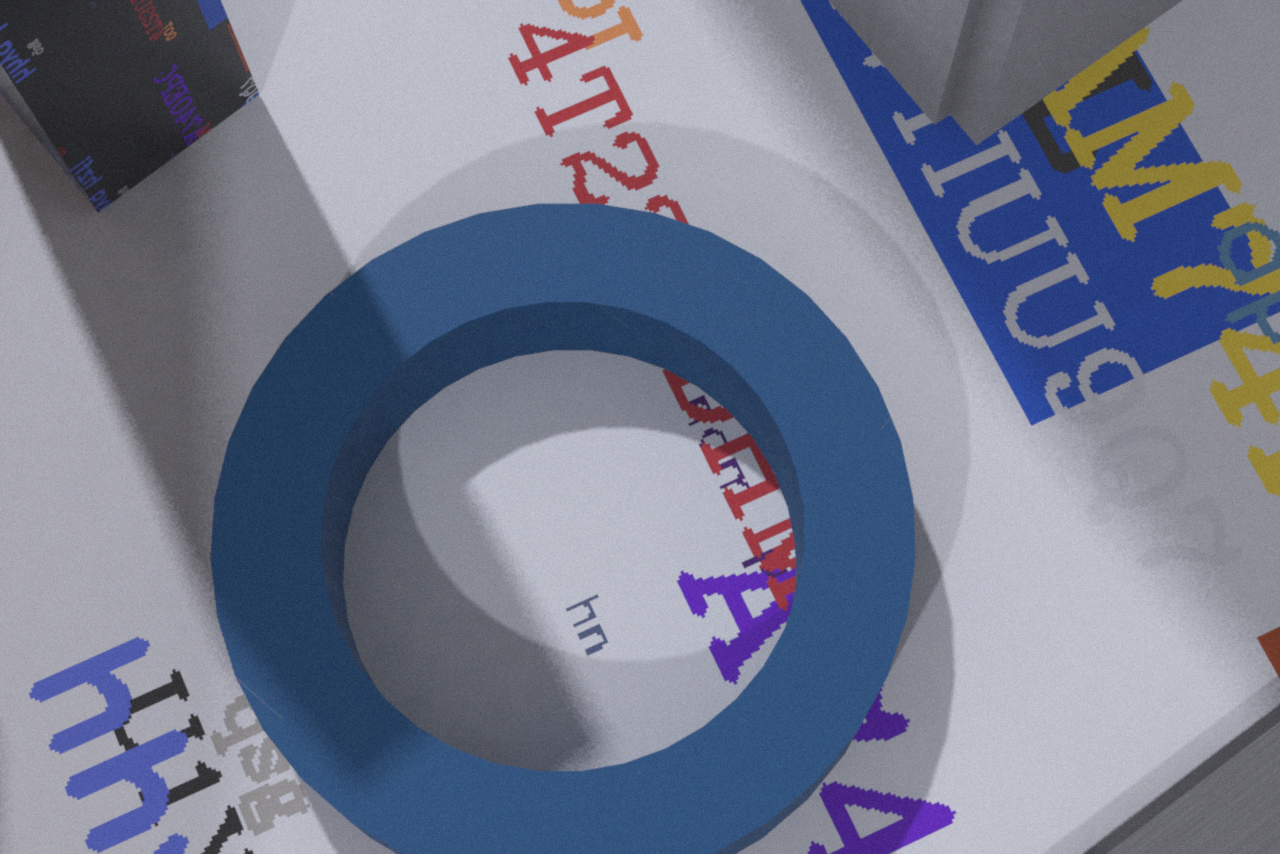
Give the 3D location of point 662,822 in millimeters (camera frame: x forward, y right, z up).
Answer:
(321, 3, -60)

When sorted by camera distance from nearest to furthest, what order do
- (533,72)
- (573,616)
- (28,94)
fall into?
1. (28,94)
2. (573,616)
3. (533,72)

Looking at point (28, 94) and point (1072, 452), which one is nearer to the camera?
point (28, 94)

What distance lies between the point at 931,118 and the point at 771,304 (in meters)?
0.058

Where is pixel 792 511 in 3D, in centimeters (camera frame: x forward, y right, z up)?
(35.3, 2.5, -1.4)

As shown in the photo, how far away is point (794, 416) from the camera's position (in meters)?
0.340

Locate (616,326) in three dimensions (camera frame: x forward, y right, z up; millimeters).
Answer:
(355, -4, 17)

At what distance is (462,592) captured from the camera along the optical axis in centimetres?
35.7

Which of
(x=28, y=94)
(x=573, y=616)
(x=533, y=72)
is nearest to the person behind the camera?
(x=28, y=94)

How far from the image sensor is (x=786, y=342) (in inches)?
13.52

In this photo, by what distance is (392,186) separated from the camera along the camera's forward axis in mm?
378

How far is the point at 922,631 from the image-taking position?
0.354 m

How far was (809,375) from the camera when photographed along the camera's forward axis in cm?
34.2

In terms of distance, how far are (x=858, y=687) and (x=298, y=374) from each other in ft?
0.334

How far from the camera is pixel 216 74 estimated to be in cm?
36.7

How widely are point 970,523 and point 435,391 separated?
94 mm

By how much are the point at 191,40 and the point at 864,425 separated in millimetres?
128

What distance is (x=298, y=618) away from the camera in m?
0.331

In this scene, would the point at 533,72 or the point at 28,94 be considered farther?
the point at 533,72

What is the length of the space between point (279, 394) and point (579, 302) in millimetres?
50

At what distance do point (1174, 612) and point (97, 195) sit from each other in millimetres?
197

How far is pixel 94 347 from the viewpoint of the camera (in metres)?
0.370
